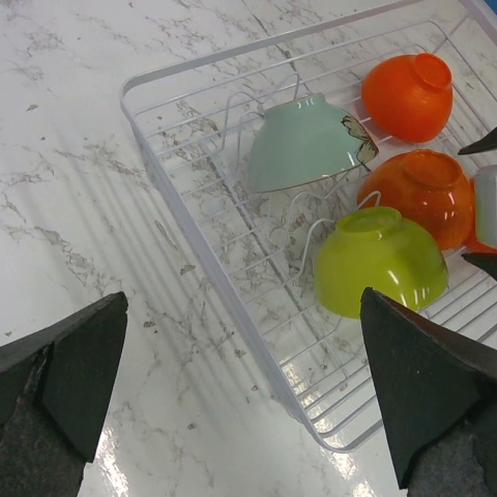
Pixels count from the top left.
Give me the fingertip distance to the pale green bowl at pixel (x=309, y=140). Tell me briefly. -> That's about 20.8 centimeters.
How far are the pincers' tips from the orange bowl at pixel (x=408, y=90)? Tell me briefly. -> About 39.4 centimeters.
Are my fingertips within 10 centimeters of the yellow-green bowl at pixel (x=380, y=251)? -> No.
